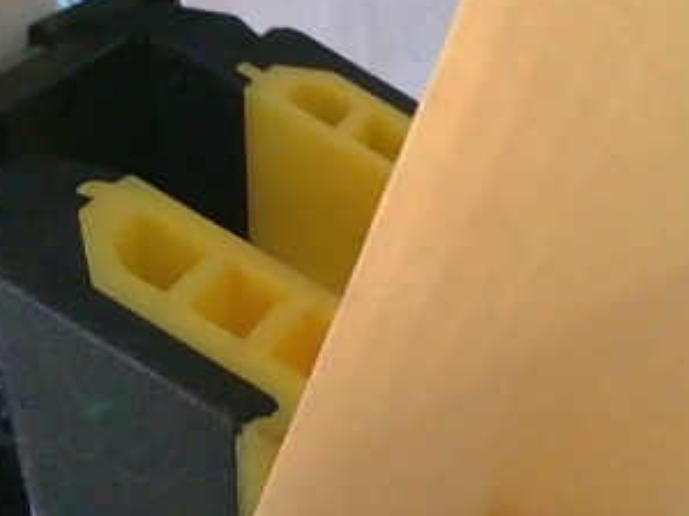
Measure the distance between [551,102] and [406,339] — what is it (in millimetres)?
25

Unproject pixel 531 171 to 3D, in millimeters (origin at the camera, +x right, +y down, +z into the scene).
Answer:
(15, -7, 72)

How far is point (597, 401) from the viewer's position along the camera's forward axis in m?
0.082

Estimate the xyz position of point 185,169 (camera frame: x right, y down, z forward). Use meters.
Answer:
(-0.027, -0.015, 0.153)

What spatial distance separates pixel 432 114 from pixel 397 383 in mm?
26

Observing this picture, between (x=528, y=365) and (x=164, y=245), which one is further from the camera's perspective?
(x=164, y=245)

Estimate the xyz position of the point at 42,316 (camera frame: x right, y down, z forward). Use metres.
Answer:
(-0.033, 0.006, 0.098)

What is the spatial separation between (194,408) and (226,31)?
0.078m

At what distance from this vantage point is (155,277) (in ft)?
0.369

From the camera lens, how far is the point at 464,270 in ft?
0.253

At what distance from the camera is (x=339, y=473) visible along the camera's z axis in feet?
0.295

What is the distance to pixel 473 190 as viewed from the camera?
0.073 meters

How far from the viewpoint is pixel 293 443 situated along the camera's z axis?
0.294 ft

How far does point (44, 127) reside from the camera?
0.129m

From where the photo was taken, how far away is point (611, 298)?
0.077 m

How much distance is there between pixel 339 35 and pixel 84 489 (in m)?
0.271

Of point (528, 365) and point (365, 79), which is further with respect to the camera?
point (365, 79)

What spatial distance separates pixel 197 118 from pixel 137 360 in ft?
0.202

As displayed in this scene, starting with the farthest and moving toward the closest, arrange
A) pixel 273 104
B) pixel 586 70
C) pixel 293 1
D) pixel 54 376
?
pixel 293 1, pixel 273 104, pixel 54 376, pixel 586 70

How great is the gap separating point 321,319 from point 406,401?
2.7cm

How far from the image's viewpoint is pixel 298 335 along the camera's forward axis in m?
0.107

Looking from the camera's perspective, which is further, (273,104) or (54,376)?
(273,104)

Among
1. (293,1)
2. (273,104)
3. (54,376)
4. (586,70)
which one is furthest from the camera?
(293,1)
